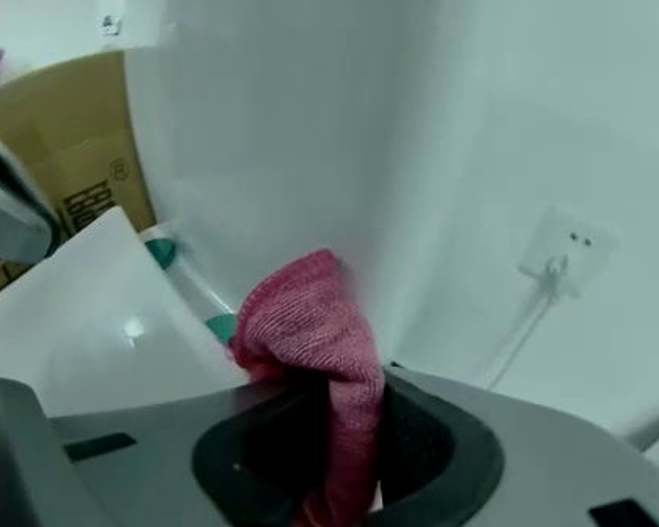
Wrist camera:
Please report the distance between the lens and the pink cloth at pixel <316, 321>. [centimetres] The pink cloth at pixel <316, 321> is at a depth of 9.9 centimetres.
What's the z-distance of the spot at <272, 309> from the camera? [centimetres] Relative to the camera, the spot at <272, 309> sits at a depth of 10.4 centimetres.
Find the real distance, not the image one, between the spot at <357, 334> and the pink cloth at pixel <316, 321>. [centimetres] A string stretched from the spot at <357, 334> to the pink cloth at pixel <316, 321> would measure 1.8 centimetres.
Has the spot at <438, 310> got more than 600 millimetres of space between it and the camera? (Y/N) N
